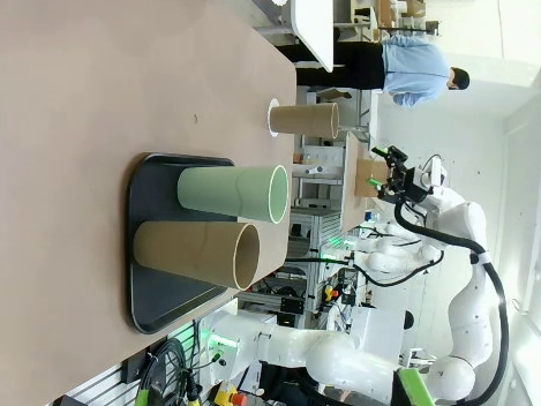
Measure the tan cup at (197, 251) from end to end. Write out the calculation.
True span ≈ 17.2 cm
Edges: (133, 244), (258, 258)
Apparent span = √((258 - 133)² + (258 - 244)²) = 126 px
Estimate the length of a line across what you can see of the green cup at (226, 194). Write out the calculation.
True span ≈ 17.3 cm
Edges: (178, 194), (287, 194)
Apparent span = 287 - 178 = 109 px
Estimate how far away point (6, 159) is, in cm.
34.7
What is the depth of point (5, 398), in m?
0.37
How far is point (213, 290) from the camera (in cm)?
81.1
